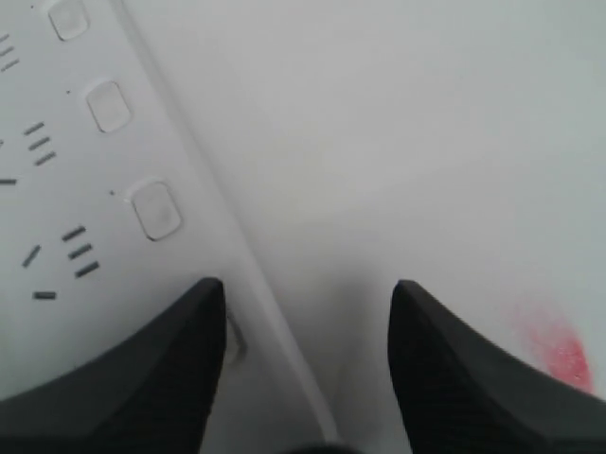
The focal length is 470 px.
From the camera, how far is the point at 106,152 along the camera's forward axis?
143mm

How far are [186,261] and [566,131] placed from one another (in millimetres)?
126

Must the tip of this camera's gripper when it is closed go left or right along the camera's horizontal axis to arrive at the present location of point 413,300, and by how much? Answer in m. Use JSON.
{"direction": "right", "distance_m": 0.023}

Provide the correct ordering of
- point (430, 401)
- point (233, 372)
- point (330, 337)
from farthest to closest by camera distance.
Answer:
1. point (330, 337)
2. point (233, 372)
3. point (430, 401)

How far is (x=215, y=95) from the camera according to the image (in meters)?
0.17

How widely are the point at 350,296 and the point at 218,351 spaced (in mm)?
51

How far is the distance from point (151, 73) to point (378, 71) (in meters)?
0.08

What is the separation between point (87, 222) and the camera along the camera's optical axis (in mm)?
139

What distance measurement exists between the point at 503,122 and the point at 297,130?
2.70 inches

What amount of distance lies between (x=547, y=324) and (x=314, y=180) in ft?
0.27

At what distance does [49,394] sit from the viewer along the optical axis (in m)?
0.06

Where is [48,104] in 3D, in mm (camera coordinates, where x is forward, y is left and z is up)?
(151, 81, 33)

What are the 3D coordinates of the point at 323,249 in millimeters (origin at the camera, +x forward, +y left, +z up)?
(152, -7, -14)

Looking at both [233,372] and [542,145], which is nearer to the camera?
[233,372]

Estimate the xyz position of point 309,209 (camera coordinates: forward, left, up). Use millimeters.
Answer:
(157, -3, -1)

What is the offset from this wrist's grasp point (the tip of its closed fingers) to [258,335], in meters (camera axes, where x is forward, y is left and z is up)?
(0.007, 0.013, -0.001)

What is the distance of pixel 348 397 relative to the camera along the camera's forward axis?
5.54 inches

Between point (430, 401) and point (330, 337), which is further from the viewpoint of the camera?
point (330, 337)

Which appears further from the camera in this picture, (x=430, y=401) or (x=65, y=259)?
(x=65, y=259)

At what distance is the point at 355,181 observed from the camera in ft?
0.52

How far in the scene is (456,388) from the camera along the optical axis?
0.07 m

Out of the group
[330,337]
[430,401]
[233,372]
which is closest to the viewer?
[430,401]

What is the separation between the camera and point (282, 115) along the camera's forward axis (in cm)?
16.7

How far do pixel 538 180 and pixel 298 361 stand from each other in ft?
0.31

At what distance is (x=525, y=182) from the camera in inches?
5.88

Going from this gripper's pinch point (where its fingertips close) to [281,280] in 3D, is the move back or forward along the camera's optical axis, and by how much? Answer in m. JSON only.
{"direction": "forward", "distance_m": 0.030}

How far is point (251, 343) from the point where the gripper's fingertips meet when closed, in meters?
0.02
